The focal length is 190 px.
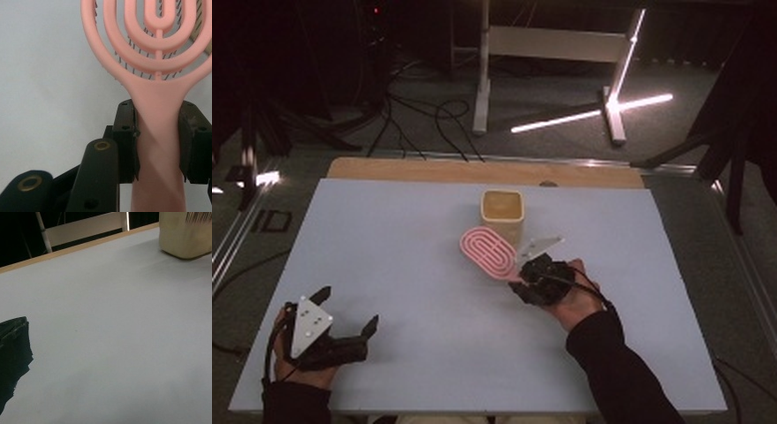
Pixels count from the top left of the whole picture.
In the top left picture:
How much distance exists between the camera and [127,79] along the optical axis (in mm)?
75

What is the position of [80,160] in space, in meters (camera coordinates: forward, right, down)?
(0.155, -0.019, 0.043)

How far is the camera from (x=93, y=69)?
0.593ft

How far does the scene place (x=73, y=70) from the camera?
0.182 m

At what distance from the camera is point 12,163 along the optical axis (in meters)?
0.160

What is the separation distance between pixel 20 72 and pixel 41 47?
3.0cm

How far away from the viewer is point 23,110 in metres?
0.173

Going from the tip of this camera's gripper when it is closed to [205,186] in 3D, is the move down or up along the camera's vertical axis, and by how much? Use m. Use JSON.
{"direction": "down", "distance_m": 0.055}

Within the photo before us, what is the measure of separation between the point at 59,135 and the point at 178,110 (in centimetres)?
11.2

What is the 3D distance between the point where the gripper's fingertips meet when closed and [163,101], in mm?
36

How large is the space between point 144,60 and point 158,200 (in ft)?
0.191

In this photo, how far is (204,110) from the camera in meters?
0.159

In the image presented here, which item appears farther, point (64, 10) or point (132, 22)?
point (64, 10)

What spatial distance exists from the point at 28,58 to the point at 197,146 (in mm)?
173

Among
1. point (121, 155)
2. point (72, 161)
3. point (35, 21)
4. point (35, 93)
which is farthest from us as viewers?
point (35, 21)

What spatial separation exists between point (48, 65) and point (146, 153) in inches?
5.49

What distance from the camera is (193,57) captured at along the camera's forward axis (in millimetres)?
70

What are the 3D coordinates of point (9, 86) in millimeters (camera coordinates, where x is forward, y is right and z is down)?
(182, -83, -17)

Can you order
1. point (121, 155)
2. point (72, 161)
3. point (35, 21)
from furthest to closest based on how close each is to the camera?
point (35, 21) → point (72, 161) → point (121, 155)

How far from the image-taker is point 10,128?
6.66 inches

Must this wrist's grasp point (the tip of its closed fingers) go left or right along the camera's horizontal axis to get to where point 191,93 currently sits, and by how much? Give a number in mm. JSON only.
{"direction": "right", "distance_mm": 51}

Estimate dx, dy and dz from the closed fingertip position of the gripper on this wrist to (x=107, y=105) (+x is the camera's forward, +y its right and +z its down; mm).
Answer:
(59, -25, -9)

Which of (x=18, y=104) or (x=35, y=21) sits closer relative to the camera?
(x=18, y=104)

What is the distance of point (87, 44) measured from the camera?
0.190 m

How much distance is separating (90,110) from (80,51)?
6.0 centimetres

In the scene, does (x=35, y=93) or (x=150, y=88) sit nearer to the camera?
(x=150, y=88)

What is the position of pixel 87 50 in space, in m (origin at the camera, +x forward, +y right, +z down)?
(0.188, -0.016, -0.053)
